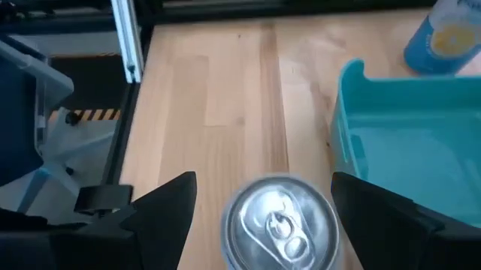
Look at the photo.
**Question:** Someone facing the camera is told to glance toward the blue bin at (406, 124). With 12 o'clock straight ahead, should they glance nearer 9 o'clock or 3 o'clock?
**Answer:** 9 o'clock.

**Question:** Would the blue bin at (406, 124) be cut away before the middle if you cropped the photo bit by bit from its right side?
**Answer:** Yes.

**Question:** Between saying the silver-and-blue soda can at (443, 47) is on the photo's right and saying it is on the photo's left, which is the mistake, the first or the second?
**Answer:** The second.

